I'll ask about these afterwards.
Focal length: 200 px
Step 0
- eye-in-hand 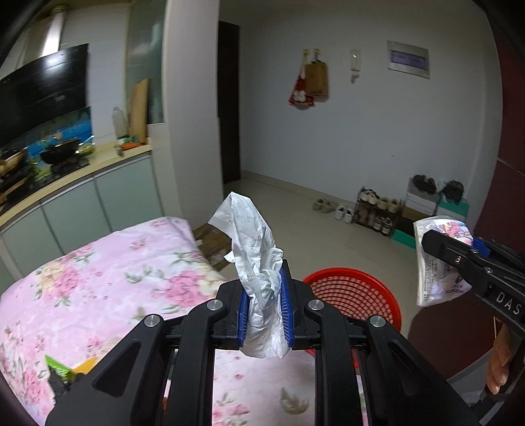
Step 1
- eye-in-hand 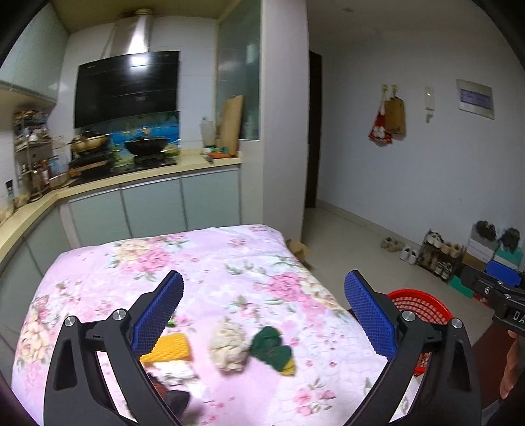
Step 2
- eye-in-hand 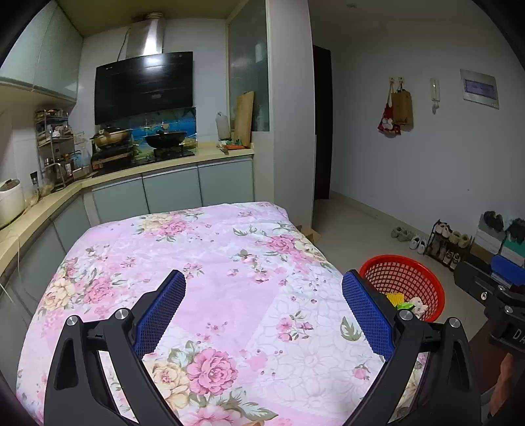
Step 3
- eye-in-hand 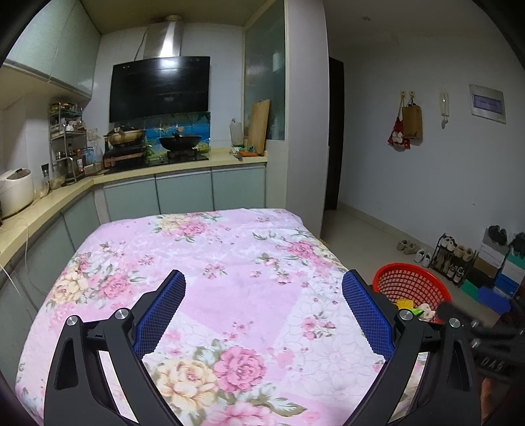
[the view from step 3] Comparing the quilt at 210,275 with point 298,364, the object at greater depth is the quilt at 210,275.
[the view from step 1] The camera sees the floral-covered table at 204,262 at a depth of 1.4 feet.
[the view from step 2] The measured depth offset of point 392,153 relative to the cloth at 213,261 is 4.3 feet.
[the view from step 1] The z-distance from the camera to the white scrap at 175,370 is 0.6 feet.
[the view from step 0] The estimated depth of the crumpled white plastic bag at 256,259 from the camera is 0.3 feet.
